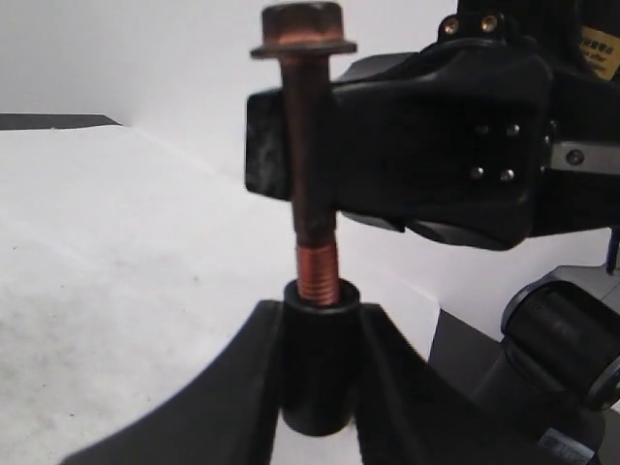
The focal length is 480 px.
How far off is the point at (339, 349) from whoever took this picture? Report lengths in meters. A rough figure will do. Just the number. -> 0.10
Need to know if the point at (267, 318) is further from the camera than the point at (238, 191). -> No.
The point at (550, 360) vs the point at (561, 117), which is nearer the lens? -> point at (561, 117)
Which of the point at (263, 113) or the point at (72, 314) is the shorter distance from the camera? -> point at (263, 113)
